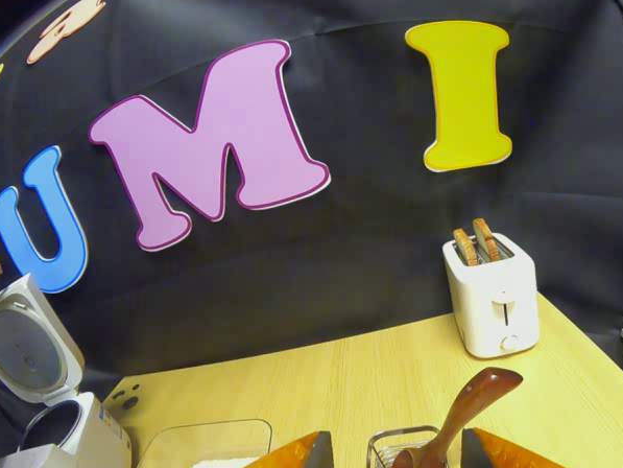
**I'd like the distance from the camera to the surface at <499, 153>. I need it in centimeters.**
48.3

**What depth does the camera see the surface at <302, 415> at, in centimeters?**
45.8

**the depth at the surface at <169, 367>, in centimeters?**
72.3

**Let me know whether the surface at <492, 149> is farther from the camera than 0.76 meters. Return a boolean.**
False

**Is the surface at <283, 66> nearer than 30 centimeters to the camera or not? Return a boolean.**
False

